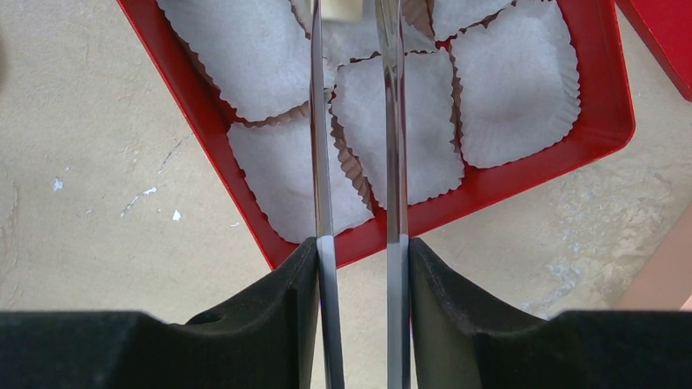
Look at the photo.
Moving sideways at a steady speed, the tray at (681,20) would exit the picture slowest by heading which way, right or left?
Left.
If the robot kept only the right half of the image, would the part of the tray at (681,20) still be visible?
Yes.
